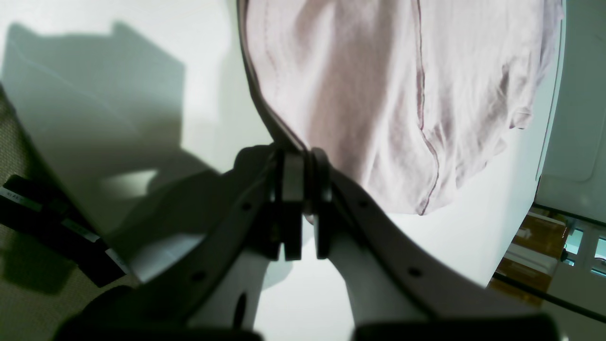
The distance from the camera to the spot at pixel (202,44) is 0.098 meters.
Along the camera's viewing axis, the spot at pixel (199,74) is 0.101 meters out.
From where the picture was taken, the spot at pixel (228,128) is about 0.113 meters away.
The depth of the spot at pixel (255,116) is 0.113 meters.
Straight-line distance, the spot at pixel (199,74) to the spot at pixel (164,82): 0.013 meters.
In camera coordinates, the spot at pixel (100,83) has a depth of 0.085 meters.
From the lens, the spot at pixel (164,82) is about 0.095 meters away.
